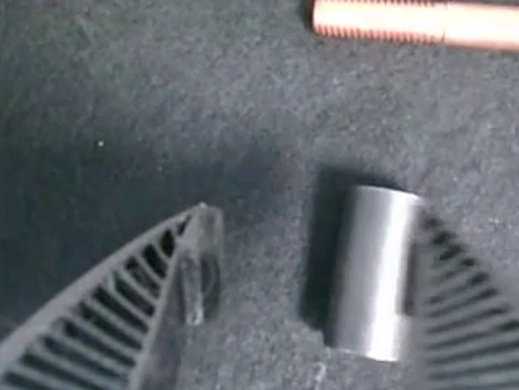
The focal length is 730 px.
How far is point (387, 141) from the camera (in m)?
0.175
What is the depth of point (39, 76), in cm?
18.1
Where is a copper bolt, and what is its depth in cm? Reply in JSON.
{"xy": [476, 21], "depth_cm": 17.0}
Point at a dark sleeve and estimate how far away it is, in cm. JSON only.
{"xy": [371, 269], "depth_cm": 15.6}
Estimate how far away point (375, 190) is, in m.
0.158
